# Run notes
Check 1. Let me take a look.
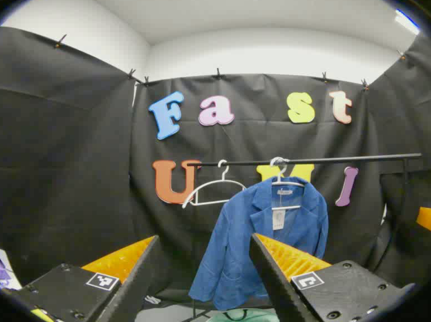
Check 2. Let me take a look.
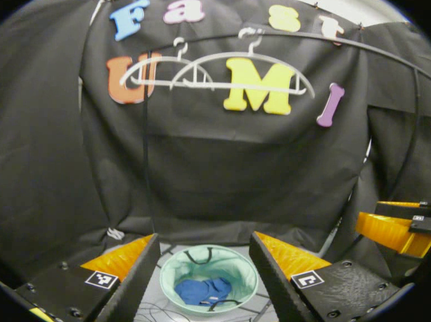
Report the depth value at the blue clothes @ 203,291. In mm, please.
608 millimetres
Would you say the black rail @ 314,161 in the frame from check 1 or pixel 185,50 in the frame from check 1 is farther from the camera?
pixel 185,50 in the frame from check 1
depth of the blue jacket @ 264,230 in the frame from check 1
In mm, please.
498 millimetres
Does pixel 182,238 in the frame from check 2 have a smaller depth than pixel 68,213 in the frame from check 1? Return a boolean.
false
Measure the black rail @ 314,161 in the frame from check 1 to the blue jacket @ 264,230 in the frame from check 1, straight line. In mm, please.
279 millimetres
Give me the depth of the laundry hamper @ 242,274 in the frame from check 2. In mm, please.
560 millimetres
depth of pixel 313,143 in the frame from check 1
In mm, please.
952 millimetres
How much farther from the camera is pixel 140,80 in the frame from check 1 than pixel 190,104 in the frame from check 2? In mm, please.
369 millimetres
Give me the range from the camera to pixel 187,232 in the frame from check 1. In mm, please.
1008 millimetres
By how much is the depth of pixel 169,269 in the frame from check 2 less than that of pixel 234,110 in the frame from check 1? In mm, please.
507 millimetres
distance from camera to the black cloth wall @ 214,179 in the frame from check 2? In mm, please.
928 millimetres
